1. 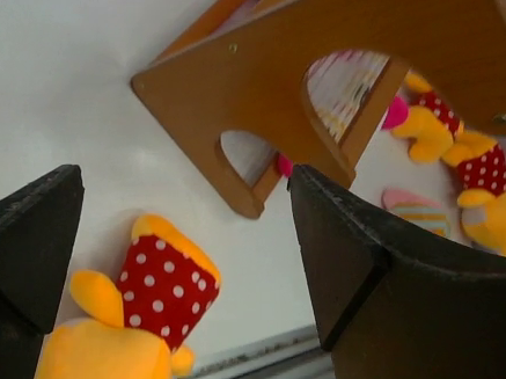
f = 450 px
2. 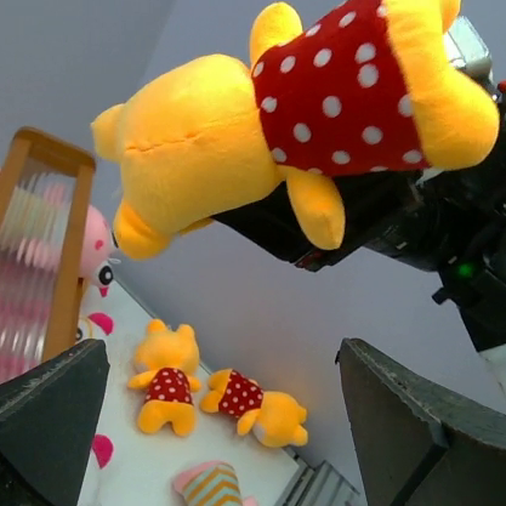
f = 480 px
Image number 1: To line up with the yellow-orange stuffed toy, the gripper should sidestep left.
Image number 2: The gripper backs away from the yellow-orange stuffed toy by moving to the left.
